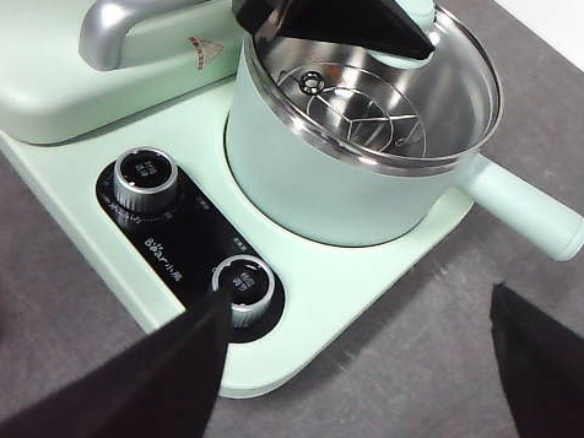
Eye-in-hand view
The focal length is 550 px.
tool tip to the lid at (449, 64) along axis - 253 mm
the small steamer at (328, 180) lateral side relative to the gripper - left
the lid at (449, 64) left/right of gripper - right
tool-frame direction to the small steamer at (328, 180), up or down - down
